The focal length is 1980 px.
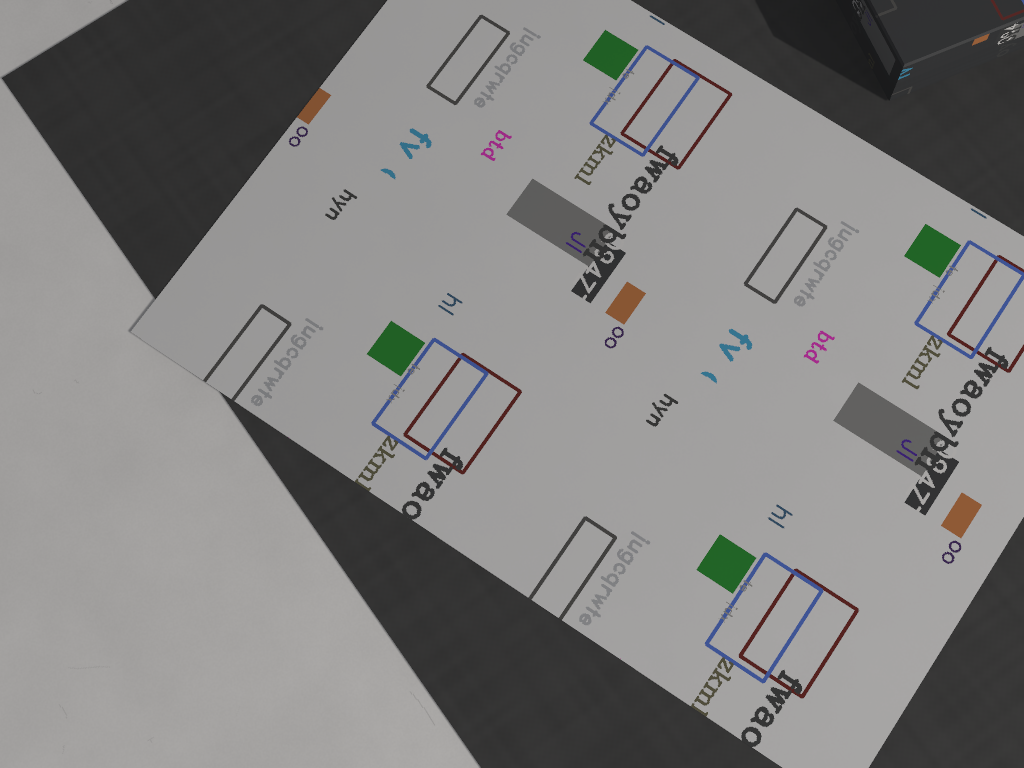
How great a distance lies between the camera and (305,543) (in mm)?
685

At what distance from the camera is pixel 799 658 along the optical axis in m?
0.67

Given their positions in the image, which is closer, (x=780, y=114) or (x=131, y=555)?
(x=131, y=555)

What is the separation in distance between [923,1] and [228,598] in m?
0.33

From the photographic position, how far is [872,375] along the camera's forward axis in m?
0.70

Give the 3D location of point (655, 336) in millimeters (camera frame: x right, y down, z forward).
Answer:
(51, -17, 706)

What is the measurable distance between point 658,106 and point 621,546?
6.56 inches

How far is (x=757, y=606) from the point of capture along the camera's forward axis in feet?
2.22

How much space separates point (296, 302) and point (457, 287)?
58mm

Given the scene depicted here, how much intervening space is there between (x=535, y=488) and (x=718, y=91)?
6.53 inches

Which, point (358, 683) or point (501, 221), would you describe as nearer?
point (358, 683)

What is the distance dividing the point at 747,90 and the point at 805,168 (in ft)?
0.12

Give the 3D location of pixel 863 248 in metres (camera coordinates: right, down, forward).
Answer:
(0.127, -0.049, 0.716)

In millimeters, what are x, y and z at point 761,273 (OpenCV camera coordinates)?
(90, -40, 713)

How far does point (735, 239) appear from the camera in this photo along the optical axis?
2.352 feet

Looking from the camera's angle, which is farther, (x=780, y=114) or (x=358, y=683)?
(x=780, y=114)

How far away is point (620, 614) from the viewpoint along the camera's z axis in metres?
0.68

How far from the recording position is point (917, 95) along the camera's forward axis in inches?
28.88

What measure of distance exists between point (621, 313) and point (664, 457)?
55 mm

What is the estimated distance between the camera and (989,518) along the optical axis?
68.6 centimetres

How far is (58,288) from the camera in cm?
71.3
